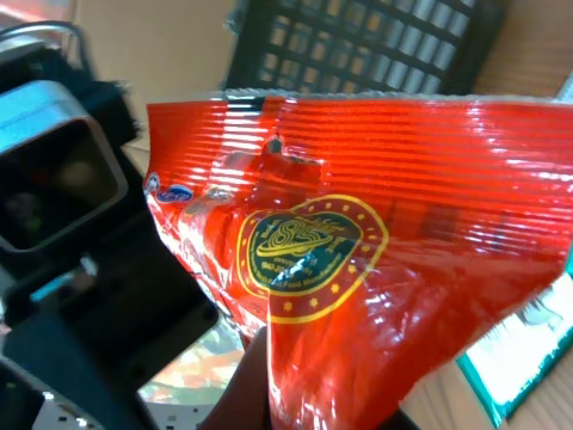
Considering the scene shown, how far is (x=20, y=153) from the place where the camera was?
110mm

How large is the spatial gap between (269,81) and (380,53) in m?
0.120

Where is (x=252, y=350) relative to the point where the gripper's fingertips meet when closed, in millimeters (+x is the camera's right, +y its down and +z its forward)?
(-9, -7, -17)

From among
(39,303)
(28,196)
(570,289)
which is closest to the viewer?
(28,196)

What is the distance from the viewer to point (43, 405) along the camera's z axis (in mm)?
388

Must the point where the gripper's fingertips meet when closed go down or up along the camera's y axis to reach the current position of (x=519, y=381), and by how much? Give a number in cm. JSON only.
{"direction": "down", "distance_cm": 8.8}

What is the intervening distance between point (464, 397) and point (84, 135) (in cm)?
36.3

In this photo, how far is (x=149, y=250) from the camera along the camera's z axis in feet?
0.524

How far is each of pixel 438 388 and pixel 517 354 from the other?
0.114m

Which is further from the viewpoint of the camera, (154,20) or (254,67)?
(154,20)

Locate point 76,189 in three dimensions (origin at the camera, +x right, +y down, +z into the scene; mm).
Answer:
(-70, -9, 131)

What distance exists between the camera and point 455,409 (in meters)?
0.347

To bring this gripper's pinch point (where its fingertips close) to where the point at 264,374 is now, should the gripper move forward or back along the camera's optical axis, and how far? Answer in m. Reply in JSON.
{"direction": "back", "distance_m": 0.027}

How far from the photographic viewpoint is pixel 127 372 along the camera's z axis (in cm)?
16.9

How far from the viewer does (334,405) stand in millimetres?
63

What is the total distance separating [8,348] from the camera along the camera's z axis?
129 mm

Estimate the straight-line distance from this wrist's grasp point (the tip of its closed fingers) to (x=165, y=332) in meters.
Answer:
0.103

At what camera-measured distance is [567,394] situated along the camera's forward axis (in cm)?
25.4

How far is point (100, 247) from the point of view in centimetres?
15.5

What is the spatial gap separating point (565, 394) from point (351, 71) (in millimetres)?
331

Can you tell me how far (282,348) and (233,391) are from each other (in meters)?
0.012

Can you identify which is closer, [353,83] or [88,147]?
[88,147]

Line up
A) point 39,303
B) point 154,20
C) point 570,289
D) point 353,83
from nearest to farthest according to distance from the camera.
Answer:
point 39,303 < point 570,289 < point 353,83 < point 154,20

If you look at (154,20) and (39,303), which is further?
(154,20)

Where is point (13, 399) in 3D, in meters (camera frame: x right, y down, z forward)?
(-0.267, 0.181, 0.383)

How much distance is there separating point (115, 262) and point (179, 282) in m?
0.034

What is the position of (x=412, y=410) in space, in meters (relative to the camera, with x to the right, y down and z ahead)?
(0.133, 0.206, 0.405)
